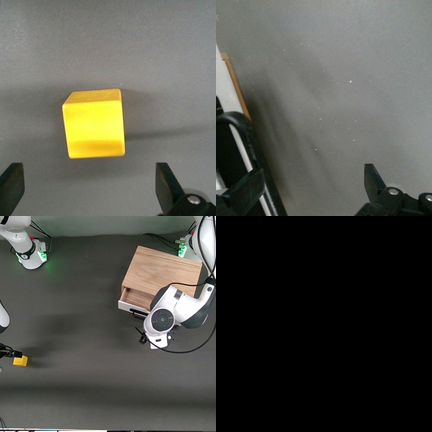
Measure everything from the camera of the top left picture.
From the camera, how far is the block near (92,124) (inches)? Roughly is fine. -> 7 inches
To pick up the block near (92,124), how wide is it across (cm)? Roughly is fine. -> 5 centimeters
